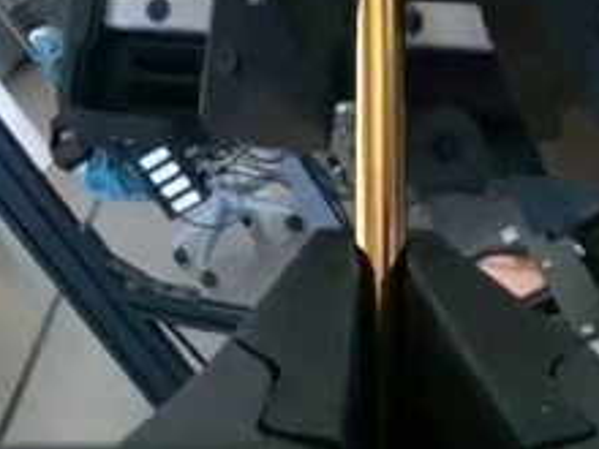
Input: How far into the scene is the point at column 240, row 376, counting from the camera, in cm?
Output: 7.0
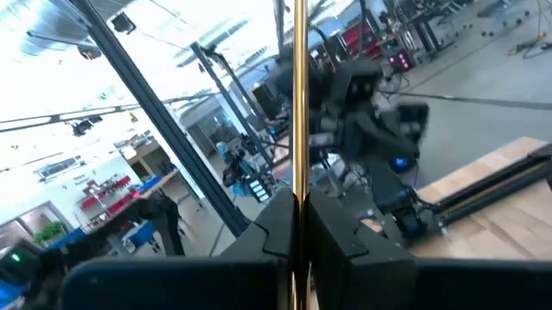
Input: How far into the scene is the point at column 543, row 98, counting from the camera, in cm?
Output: 236.8
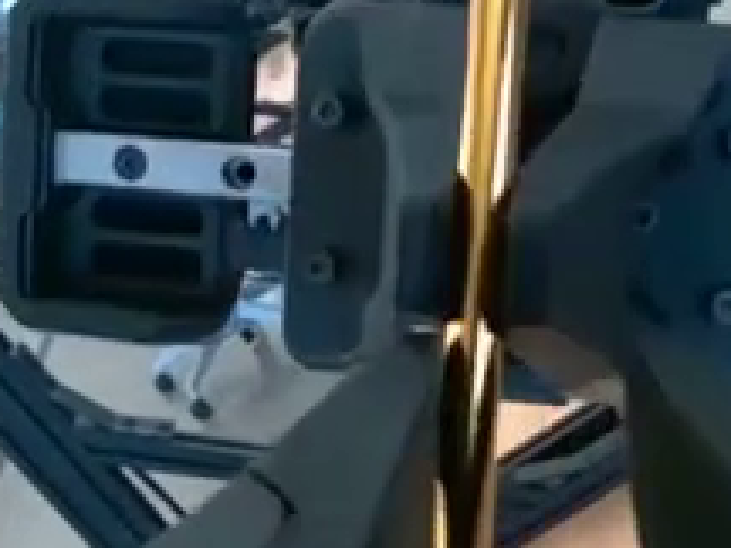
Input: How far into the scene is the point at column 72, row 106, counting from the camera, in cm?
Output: 20.2
